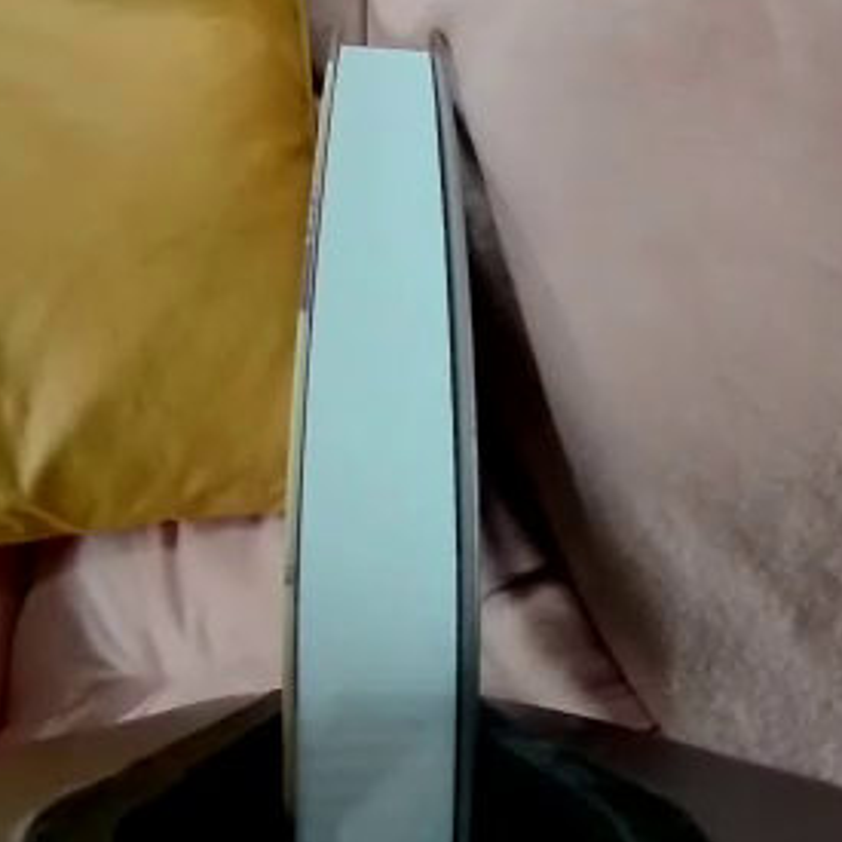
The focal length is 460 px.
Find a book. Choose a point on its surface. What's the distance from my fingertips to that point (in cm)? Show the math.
Where the fingertips would meet: pixel (346, 691), depth ≈ 10.7 cm
Book: pixel (375, 460), depth ≈ 8.7 cm
Ahead = object depth - fingertip depth = 8.7 - 10.7 = -2.0 cm
Right of the fingertips ≈ 0.7 cm
Down from the fingertips ≈ -5.5 cm
Distance = √(ahead² + right² + down²) = √((-2.0)² + 0.7² + (-5.5)²) = 5.9 cm
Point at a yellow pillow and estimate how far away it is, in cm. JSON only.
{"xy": [35, 154], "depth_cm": 14.3}
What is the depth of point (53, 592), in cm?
26.9
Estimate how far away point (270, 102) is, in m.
0.176
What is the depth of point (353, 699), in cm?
7.6
